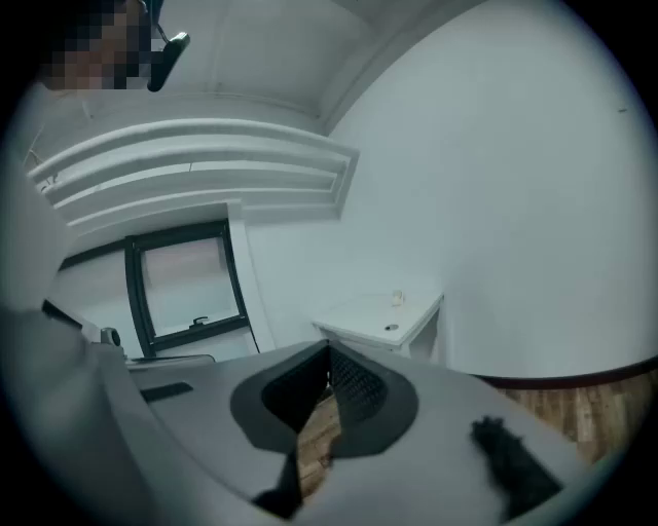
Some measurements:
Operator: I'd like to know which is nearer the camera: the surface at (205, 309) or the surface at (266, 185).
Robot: surface at (205, 309)
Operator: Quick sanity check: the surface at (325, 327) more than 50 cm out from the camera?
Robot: Yes.
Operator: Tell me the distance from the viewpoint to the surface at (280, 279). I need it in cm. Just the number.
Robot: 115.0
